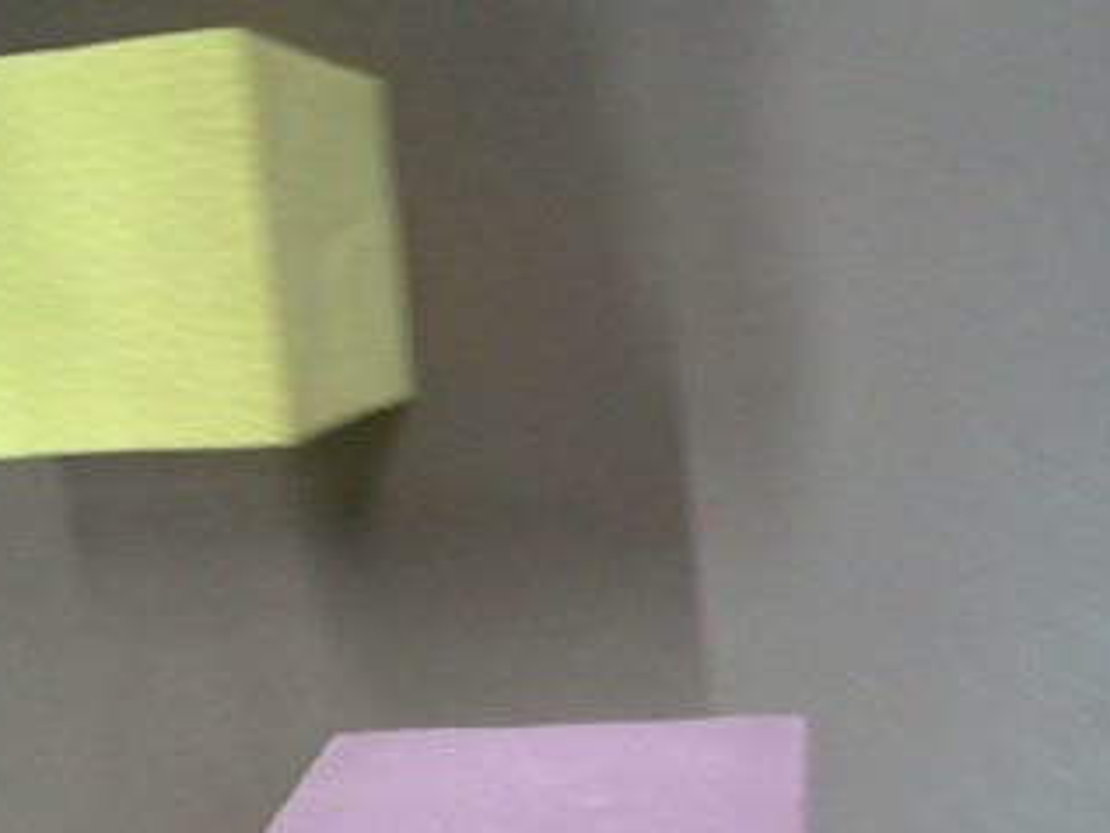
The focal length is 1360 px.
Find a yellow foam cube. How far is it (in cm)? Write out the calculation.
Location: (145, 229)
Edge pixels: (119, 44), (166, 451)
Apparent size = √((166 − 119)² + (451 − 44)²) = 410 px
Physical size ≈ 5.6 cm
Depth = focal length × physical size / apparent size = 1360 × 5.6 / 410 = 18.6 cm
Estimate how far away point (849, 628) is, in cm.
25.8
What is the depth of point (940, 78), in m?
0.23
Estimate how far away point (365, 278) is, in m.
0.23
